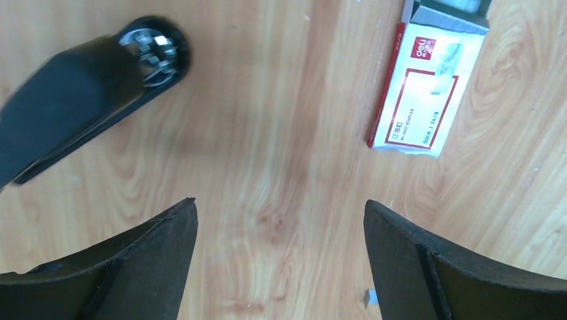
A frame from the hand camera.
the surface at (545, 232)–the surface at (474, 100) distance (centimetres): 12
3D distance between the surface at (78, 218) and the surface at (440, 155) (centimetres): 25
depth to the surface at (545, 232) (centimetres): 22
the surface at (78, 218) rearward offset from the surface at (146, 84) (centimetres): 5
